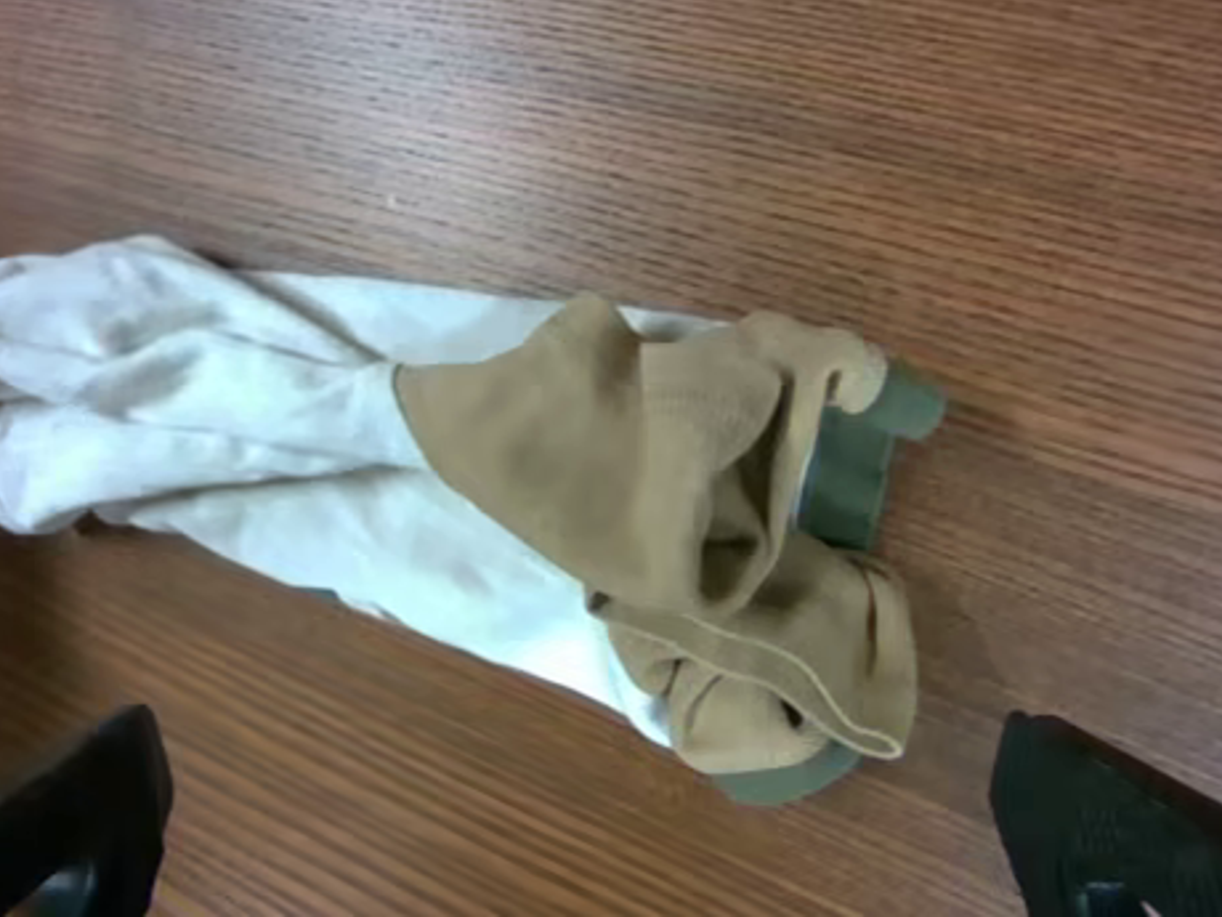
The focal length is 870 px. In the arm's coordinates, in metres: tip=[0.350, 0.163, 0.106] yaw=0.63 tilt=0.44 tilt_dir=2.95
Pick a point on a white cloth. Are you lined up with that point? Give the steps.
White cloth: pixel (139, 386)
Where the gripper would land: (719, 577)
Gap right in the picture ≈ -0.165 m
Gap up in the picture ≈ 0.032 m
Picture right, in the arm's axes = (cos(yaw), sin(yaw)) = (cos(0.63), sin(0.63)) = (0.808, 0.589)
Picture up, in the arm's axes = (-sin(yaw), cos(yaw)) = (-0.589, 0.808)
Move = gap right × picture right + gap up × picture up = -0.165 × (0.808, 0.589) + 0.032 × (-0.589, 0.808) = (-0.152, -0.071) m
New position = tip + move = (0.350, 0.163) + (-0.152, -0.071) = (0.198, 0.092) m
Length of the move = √((-0.152)² + (-0.071)²) = 0.168 m
Lined up (within 0.02 m)? 0.168 ≥ 0.02, so no
